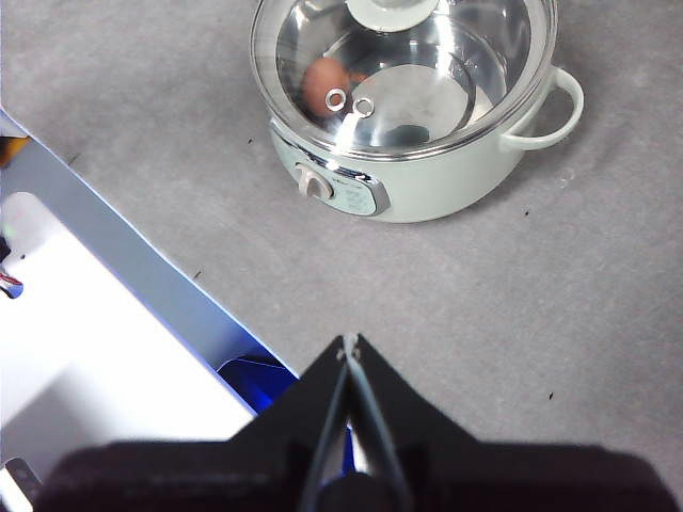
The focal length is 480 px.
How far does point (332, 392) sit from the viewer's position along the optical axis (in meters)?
0.10

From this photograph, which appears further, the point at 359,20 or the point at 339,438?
the point at 359,20

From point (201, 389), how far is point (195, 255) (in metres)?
0.14

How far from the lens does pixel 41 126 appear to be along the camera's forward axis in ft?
1.92

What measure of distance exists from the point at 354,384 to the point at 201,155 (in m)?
0.48

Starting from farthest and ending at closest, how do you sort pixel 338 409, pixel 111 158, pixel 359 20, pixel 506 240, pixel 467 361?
1. pixel 111 158
2. pixel 506 240
3. pixel 467 361
4. pixel 359 20
5. pixel 338 409

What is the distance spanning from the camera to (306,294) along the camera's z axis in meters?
0.47

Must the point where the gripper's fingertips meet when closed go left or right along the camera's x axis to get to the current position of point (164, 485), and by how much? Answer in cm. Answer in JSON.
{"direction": "left", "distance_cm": 2.0}

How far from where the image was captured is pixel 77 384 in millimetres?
462

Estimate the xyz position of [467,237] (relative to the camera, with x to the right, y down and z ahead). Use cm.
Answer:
(11.2, -1.6, 45.9)

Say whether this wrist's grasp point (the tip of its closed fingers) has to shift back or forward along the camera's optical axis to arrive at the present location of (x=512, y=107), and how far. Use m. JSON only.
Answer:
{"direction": "forward", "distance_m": 0.212}

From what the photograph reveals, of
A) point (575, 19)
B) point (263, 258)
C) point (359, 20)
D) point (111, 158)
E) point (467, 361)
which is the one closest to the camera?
point (359, 20)

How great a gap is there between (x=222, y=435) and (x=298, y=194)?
243mm

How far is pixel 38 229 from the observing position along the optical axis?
21.16 inches

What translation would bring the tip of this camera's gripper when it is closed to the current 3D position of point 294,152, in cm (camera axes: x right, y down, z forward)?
(-4.6, -11.0, 26.0)

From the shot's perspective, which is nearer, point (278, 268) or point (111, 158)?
point (278, 268)

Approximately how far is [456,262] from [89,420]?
0.37m

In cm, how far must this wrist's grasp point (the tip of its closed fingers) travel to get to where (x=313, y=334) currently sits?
32.4

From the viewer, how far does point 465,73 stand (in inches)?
18.61

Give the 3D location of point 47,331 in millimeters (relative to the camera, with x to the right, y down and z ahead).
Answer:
(-307, 78, 491)

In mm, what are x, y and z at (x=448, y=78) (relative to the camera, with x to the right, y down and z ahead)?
(98, -175, 480)

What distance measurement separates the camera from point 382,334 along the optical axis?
44.2cm

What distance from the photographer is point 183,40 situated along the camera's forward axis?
595mm

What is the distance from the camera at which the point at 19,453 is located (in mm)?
455

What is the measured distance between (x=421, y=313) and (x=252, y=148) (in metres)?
0.26

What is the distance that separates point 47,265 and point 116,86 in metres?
0.23
